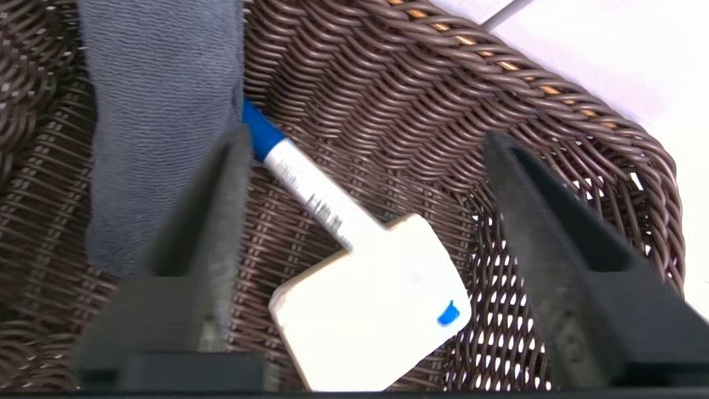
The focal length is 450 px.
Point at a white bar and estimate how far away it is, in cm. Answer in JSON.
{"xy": [367, 310], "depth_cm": 20.6}
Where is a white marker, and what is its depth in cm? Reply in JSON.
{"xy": [311, 189], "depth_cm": 21.3}
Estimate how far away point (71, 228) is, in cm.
20.1
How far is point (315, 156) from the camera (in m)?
0.250
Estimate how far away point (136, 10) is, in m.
0.143
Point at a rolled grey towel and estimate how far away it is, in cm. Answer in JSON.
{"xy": [156, 83], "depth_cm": 14.9}
